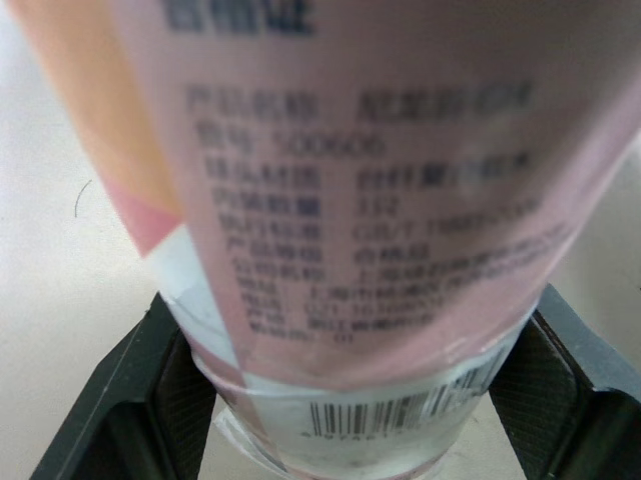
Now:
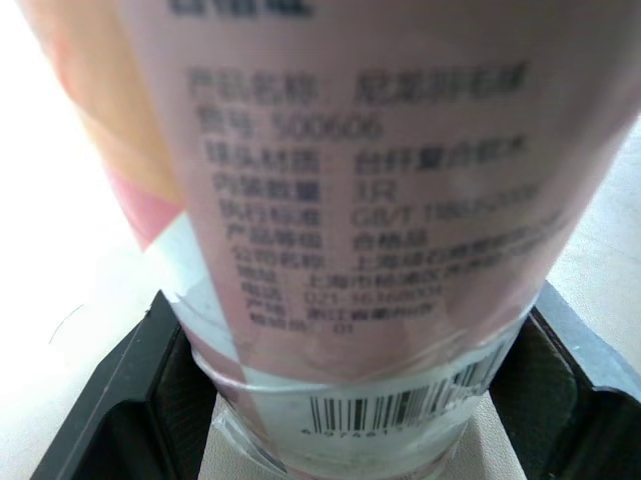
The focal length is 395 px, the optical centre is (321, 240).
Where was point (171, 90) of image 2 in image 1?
moved
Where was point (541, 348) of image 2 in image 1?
on the gripper
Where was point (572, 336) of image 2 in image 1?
on the gripper
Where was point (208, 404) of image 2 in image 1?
on the gripper
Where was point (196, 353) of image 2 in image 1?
on the gripper
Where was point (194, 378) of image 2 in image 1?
on the gripper
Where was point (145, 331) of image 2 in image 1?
on the gripper
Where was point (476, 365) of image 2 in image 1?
on the gripper
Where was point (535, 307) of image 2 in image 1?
on the gripper
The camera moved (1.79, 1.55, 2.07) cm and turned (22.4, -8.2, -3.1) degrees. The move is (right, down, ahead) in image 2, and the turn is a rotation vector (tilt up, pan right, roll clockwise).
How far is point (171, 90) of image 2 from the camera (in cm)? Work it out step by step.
Same point in image 1: it moved, so can't triangulate
Depth ≈ 3.6 cm
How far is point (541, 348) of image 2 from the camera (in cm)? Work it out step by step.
Same point in image 1: it moves with the camera, so can't triangulate
Depth ≈ 6.2 cm
